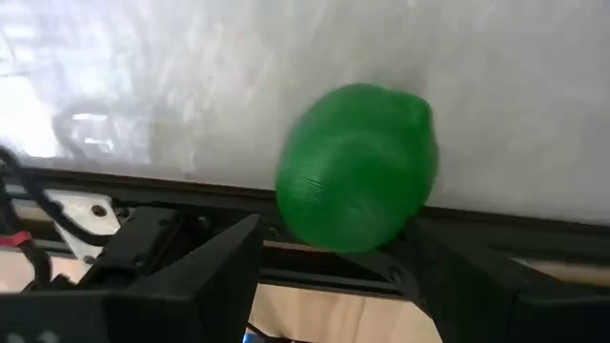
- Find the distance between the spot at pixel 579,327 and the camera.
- approx. 1.8 inches
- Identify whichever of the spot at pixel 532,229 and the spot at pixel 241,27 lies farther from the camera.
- the spot at pixel 532,229
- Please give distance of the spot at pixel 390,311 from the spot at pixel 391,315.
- approx. 0.4 inches
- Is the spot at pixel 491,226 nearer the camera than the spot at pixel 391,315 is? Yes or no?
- yes
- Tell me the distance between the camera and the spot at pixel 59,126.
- approx. 9.1 inches
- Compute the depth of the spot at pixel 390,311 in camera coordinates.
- approx. 12.6 inches
